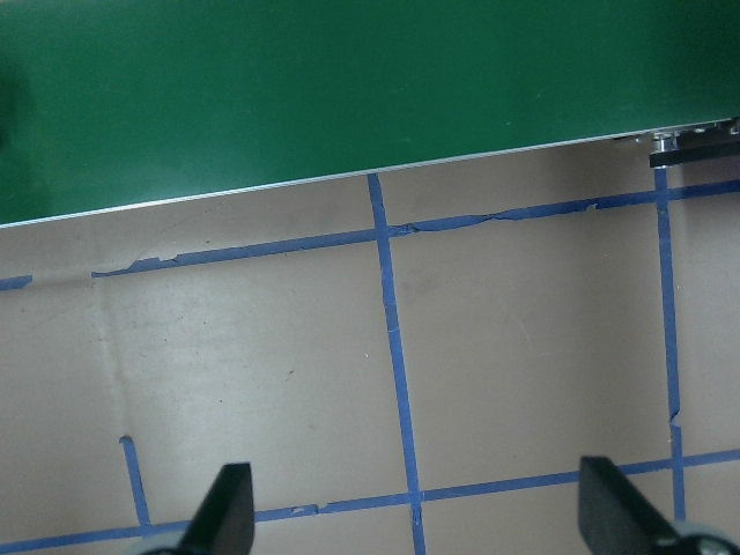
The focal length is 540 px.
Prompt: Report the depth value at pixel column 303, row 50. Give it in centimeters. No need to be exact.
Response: Roughly 36 centimeters from the viewpoint.

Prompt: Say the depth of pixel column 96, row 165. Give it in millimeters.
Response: About 372 millimeters from the camera.

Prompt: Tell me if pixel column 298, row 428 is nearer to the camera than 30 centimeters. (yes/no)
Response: No.

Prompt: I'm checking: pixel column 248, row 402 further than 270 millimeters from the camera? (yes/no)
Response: Yes.

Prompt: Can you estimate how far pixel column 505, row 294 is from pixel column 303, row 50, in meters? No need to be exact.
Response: Approximately 0.25 meters.

